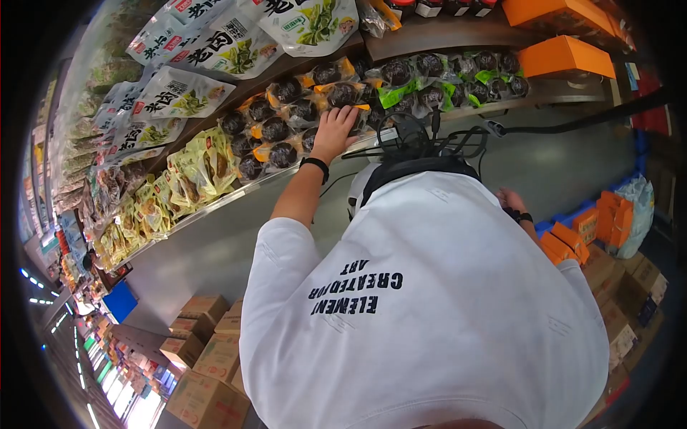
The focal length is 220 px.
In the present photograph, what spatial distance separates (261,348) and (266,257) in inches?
5.40

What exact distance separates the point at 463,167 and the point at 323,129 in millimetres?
355

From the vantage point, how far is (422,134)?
23.84 inches

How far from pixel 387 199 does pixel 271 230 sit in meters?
0.185

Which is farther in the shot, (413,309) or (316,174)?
(316,174)

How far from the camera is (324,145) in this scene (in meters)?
0.511

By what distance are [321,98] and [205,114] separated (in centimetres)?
35.4

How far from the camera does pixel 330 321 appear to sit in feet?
0.583

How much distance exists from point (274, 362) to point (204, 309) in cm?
209.5

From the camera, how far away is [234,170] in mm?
655

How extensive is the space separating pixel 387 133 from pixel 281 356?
60.6 centimetres

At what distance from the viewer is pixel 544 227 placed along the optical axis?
118.9 centimetres

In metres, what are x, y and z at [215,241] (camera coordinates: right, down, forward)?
(-1.113, 0.184, 1.483)

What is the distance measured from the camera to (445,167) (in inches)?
12.50

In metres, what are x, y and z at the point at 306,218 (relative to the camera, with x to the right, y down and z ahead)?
(-0.084, -0.001, 0.370)

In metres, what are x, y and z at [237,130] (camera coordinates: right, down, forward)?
(-0.363, -0.273, 0.568)

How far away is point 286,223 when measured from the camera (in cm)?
32.9

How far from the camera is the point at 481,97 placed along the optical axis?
20.44 inches

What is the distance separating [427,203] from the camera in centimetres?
27.3
